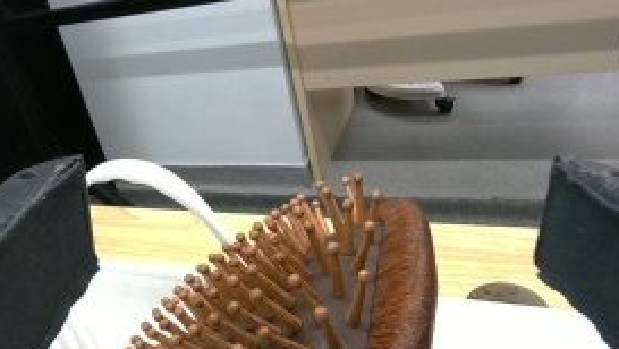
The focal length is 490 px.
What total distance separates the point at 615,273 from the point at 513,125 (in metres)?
1.727

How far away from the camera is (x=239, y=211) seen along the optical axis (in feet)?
4.863

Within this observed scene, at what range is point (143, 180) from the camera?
0.615 feet

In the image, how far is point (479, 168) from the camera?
59.29 inches

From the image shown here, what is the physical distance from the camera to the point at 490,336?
287 mm

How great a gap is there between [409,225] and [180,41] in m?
1.407

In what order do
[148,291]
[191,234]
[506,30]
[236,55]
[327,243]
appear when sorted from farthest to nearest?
[236,55] > [506,30] > [191,234] > [148,291] > [327,243]

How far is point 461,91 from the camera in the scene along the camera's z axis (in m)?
1.940

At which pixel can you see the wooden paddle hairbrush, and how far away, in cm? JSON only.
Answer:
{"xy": [323, 325], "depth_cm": 11.1}

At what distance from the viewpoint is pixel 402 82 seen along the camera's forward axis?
1.356 metres

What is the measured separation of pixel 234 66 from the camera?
4.636 feet

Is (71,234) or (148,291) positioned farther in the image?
(148,291)

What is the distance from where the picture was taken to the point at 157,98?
5.061ft

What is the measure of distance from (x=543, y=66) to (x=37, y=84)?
1349mm

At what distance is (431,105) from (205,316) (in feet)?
6.105

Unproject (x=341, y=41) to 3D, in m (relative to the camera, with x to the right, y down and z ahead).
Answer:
(0.083, -0.360, 1.327)

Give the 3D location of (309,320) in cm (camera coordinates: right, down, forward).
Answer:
(0.0, 2.9, 10.1)

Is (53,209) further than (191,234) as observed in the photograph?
No
